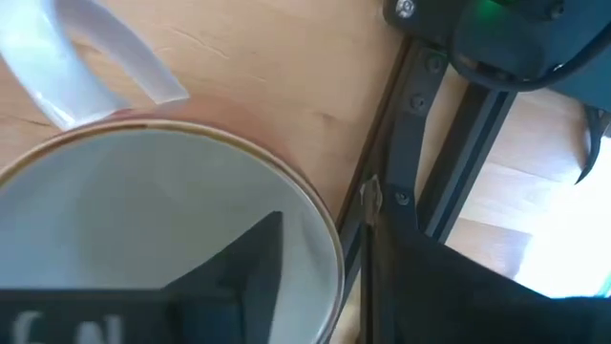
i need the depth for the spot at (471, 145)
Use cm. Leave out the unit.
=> 17.8
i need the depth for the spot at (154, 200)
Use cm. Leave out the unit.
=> 10.4
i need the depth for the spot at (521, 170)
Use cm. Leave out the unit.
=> 19.7
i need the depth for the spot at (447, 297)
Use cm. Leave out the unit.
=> 6.9
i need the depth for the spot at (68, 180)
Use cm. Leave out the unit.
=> 8.7
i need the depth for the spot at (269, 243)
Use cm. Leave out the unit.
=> 8.0
